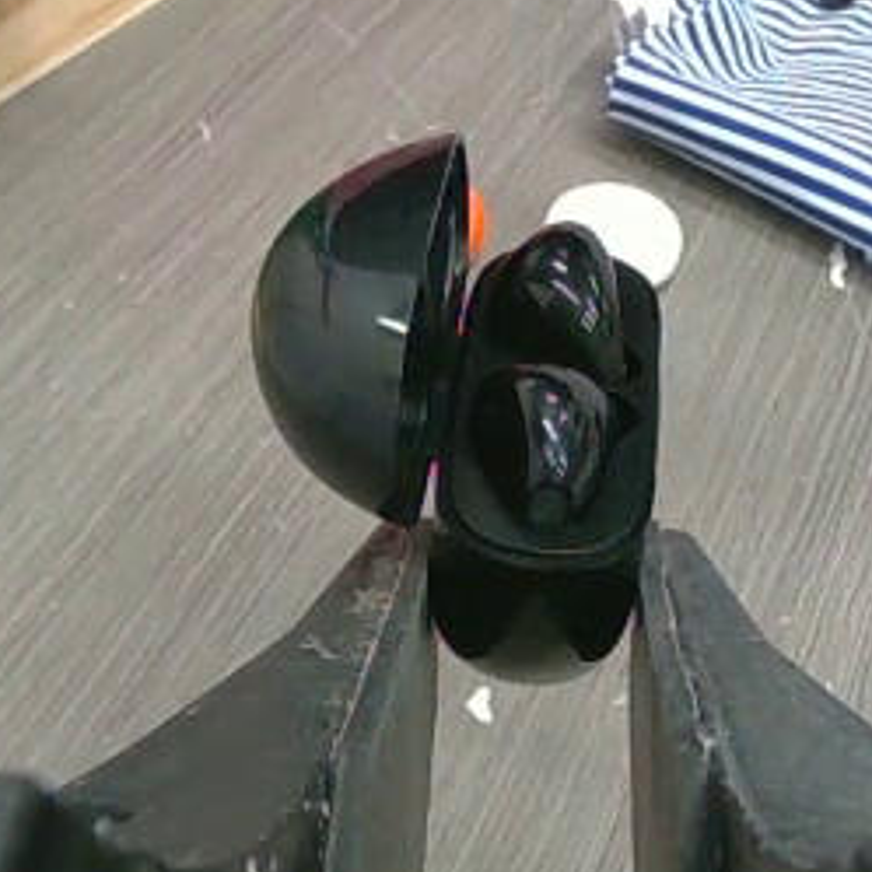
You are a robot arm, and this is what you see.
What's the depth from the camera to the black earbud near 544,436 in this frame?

0.121m

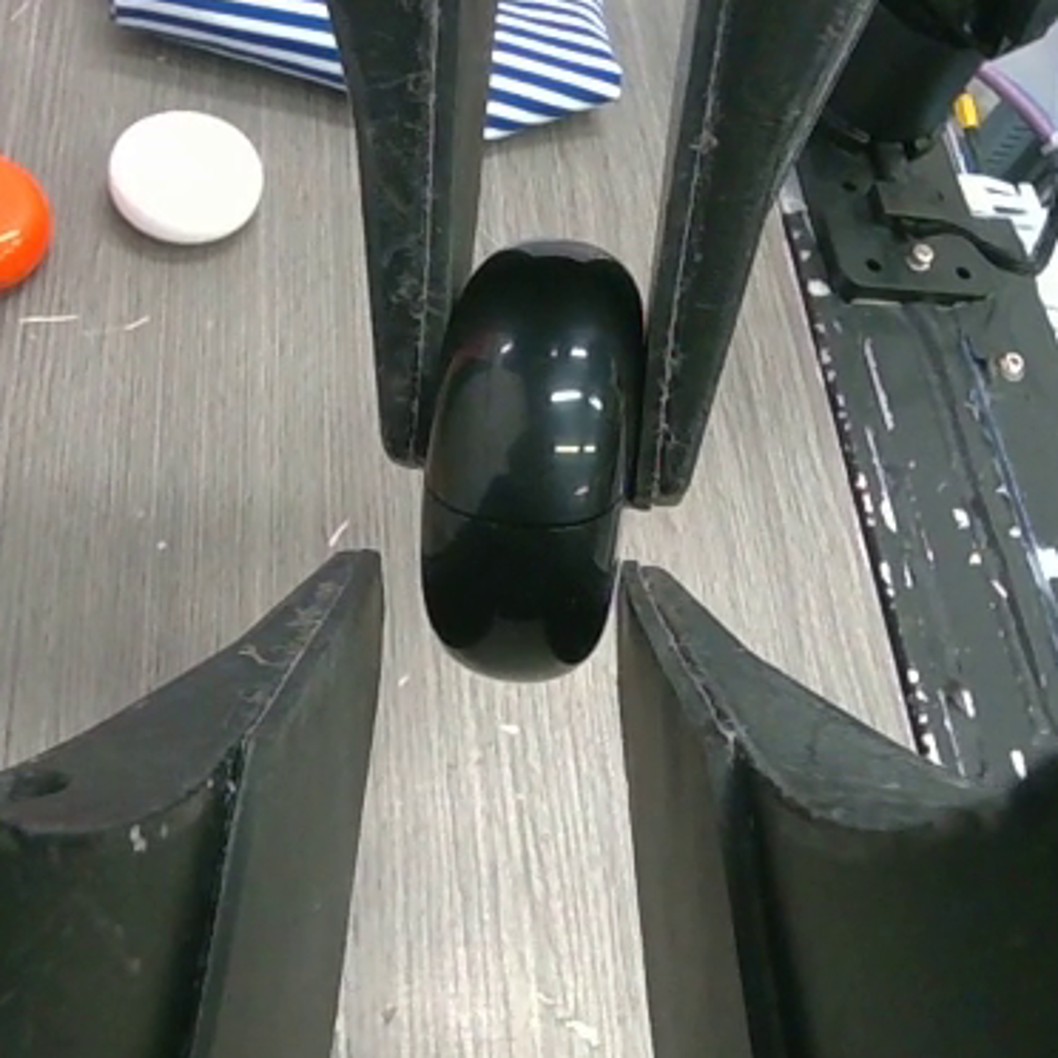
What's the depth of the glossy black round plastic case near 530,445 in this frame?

0.106m

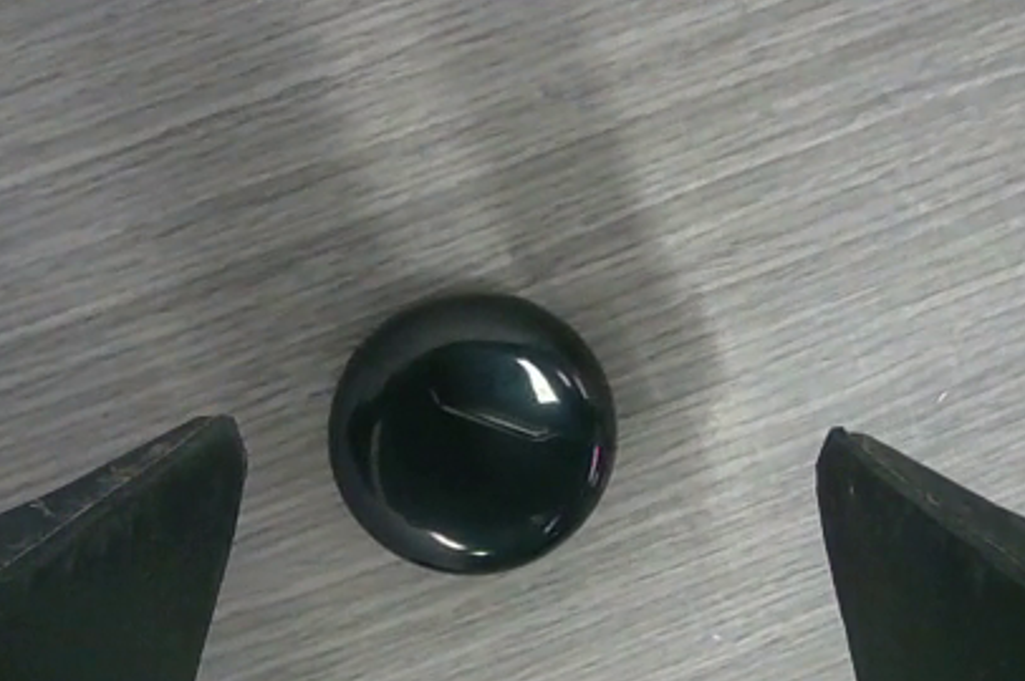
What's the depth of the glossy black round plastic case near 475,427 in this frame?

0.160m

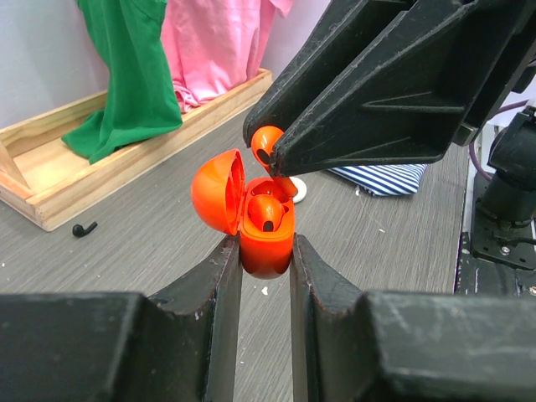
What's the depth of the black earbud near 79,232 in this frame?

0.426m

